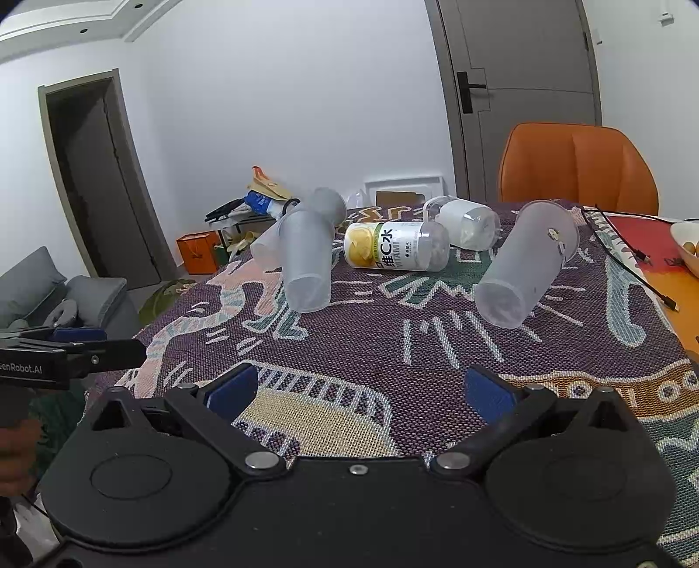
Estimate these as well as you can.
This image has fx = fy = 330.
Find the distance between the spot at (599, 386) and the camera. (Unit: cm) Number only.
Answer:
19.1
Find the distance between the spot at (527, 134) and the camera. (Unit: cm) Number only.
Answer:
69.4
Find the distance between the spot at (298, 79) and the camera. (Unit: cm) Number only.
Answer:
163.0
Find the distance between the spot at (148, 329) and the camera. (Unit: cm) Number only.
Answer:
41.3
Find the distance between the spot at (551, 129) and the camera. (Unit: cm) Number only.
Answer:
69.2
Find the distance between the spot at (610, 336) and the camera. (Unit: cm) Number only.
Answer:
23.2
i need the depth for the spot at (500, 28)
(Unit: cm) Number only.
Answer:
113.2
